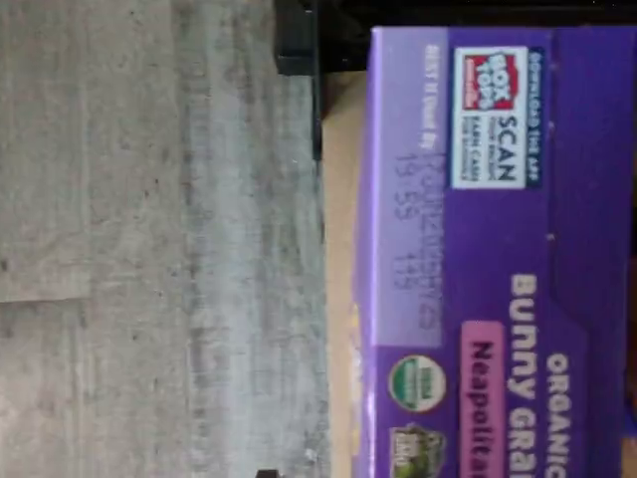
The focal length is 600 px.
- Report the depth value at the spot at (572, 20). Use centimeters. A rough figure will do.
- 26 centimeters
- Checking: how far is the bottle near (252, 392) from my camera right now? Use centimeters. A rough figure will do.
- This image doesn't seem to have a bottle in it.
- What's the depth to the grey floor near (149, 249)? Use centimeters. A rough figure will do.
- 38 centimeters
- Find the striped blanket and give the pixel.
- I don't see the striped blanket anywhere in the frame.
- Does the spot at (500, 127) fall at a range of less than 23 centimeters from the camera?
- yes
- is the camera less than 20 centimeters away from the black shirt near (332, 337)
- This image doesn't seem to have a black shirt in it.
